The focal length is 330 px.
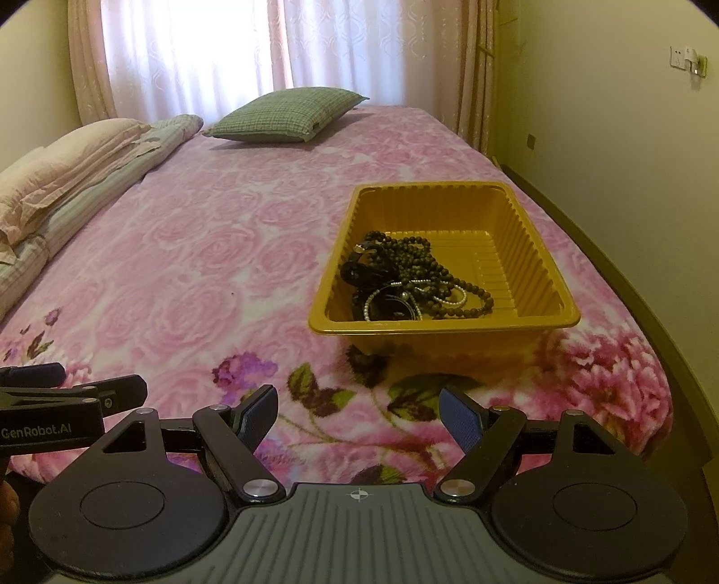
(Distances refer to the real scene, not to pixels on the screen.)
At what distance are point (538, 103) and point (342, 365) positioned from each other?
2005 millimetres

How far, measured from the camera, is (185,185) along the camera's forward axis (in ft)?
2.38

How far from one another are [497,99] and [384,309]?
2155 millimetres

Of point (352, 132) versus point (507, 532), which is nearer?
point (507, 532)

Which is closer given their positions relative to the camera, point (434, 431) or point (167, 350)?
point (434, 431)

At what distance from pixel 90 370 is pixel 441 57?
2110 millimetres

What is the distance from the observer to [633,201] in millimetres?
981

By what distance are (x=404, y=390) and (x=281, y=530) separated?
0.754ft

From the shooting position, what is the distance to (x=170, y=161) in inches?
38.13

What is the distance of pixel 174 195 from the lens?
67.6 cm

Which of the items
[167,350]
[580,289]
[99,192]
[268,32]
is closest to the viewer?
[167,350]

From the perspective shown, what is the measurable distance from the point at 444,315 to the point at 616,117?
4.708ft

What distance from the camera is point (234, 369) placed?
0.29m

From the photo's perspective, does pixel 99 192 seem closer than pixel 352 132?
Yes

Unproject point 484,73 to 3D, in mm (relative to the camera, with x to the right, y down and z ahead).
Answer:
(750, -1420, 1532)

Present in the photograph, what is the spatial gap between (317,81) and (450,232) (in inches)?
66.55

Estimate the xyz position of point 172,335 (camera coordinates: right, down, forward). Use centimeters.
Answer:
(-20.5, 2.7, 32.9)

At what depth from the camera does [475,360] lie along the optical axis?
11.05 inches

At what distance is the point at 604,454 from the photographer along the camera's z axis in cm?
6.1

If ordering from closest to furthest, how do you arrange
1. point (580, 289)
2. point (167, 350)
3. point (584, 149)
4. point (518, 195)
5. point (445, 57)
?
point (167, 350)
point (580, 289)
point (518, 195)
point (584, 149)
point (445, 57)

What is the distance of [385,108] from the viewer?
1.20m

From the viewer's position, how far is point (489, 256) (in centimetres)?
38.8

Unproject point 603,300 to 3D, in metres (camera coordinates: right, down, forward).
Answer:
(0.293, -0.013, 0.326)
